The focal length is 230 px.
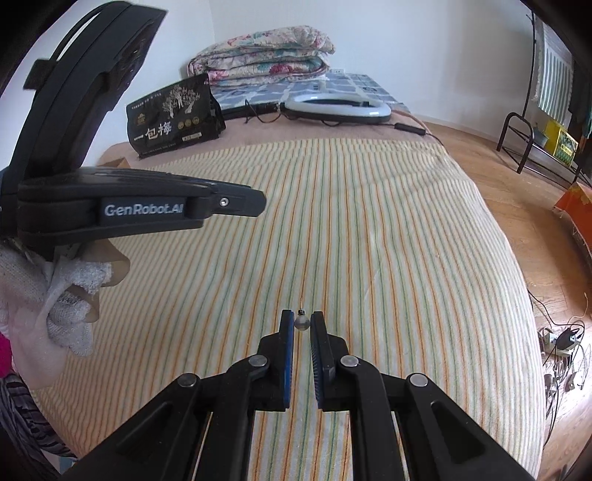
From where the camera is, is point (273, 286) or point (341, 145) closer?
point (273, 286)

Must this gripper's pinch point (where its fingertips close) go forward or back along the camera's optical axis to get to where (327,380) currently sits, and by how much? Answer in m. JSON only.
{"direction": "back", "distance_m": 0.056}

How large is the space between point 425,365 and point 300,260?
13.6 cm

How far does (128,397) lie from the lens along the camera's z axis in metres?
0.12

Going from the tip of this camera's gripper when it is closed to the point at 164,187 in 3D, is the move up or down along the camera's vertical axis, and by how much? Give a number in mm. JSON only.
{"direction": "up", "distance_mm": 60}

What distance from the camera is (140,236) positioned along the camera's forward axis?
0.24 meters

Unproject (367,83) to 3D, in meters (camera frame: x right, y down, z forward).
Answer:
(0.355, -0.876, 0.860)

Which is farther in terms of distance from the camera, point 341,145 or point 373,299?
point 341,145

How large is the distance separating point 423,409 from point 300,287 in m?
0.14

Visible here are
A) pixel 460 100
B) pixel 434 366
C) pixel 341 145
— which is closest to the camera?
pixel 434 366

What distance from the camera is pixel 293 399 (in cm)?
13.1

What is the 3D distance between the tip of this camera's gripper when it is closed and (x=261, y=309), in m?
0.05

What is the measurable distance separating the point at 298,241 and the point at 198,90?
0.41m

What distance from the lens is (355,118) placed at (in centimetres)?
37.5

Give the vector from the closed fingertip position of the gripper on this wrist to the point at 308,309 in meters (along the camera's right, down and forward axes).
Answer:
(0.007, 0.003, 0.042)

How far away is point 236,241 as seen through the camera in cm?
21.9

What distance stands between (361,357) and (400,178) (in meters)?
0.23

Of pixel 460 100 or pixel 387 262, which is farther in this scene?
pixel 460 100

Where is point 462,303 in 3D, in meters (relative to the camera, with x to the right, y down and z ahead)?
(0.143, 0.040, 0.156)

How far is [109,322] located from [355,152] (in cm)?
38.5

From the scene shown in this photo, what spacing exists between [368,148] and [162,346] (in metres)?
0.37

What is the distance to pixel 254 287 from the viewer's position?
18.8cm

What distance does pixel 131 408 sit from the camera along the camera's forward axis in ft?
0.39

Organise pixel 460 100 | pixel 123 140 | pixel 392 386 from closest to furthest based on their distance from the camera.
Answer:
pixel 392 386
pixel 123 140
pixel 460 100

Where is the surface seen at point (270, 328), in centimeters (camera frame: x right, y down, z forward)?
(-2.0, 5.4, 16.5)

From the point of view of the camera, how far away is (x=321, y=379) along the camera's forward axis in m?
0.07

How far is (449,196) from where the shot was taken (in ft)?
0.79
